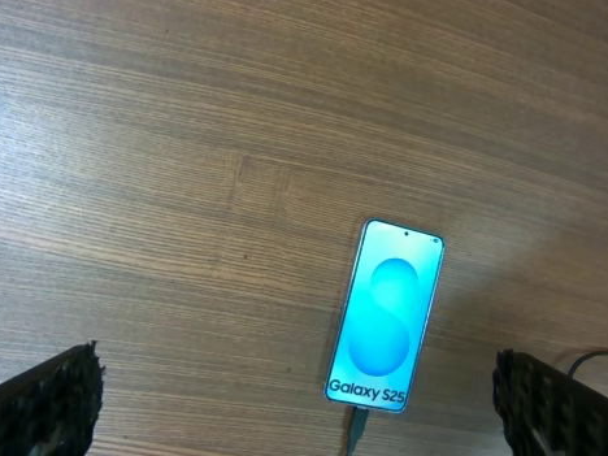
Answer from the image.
the phone @ (399,260) aperture needed ... 2.7 inches
